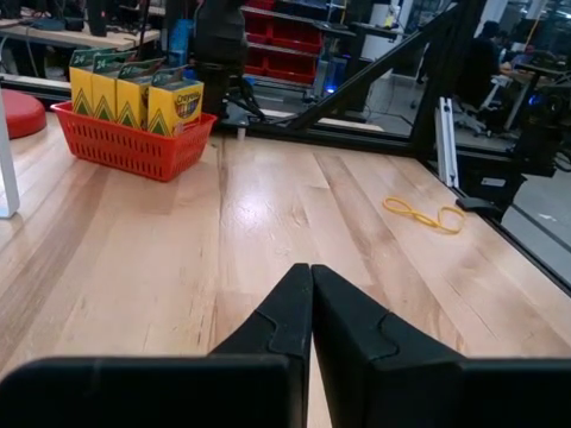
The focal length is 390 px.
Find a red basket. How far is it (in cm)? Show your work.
Pixel: (150, 155)
Opposite edges: (65, 136), (203, 149)
Apparent size = √((203 − 65)² + (149 − 136)²) = 139 px
Physical size ≈ 15.5 cm
Depth = focal length × physical size / apparent size = 390 × 15.5 / 139 = 43.5 cm
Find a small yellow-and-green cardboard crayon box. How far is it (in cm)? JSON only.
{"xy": [108, 61], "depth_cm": 42.3}
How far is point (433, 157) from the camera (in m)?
0.65
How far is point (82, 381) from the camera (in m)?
0.04
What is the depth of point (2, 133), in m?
0.29
